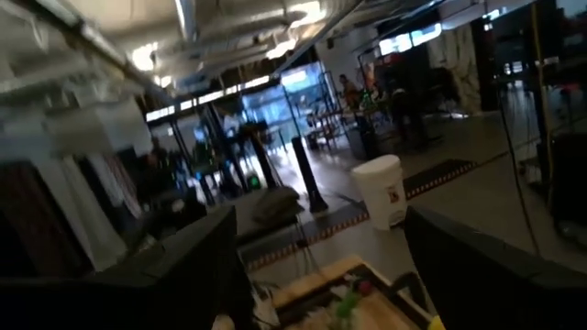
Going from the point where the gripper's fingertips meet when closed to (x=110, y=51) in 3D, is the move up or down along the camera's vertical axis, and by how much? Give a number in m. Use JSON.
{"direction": "up", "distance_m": 1.002}

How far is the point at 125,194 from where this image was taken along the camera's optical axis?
4.635 meters

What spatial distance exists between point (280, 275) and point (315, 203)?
1.353 metres

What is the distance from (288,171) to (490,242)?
17.477 ft

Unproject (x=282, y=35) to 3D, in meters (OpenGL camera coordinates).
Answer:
(-0.231, 2.327, -5.277)

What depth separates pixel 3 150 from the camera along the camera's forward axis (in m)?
3.939

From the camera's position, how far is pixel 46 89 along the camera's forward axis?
4.079 meters

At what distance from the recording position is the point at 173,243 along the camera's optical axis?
7.3cm

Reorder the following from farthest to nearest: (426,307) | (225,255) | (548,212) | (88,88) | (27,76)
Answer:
(88,88)
(27,76)
(548,212)
(426,307)
(225,255)

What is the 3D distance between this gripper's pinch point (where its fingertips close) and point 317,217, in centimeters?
351.4

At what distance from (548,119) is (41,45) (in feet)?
16.818

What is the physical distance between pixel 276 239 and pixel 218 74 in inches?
128.84

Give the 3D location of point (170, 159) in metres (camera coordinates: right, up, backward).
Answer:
(-2.019, 0.100, -4.769)

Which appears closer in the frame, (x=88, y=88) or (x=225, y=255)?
(x=225, y=255)

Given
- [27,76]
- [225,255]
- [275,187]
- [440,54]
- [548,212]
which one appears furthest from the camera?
[440,54]

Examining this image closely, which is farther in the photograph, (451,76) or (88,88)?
(451,76)

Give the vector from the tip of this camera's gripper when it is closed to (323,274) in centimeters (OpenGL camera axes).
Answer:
(7.8, -33.2, -85.3)

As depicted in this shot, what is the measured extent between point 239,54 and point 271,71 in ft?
2.032

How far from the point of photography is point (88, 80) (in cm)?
436.8

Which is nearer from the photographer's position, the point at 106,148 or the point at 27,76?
the point at 27,76

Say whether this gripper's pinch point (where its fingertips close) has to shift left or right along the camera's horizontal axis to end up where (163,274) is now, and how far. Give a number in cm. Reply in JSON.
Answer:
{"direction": "left", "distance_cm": 3.7}

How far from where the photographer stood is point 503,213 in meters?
2.456

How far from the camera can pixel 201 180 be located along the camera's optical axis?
14.413 feet

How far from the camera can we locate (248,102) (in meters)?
5.306

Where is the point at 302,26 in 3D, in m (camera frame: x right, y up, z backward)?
(0.109, 2.451, -5.192)

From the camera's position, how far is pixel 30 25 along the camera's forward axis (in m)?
3.157

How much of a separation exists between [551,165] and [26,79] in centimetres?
558.2
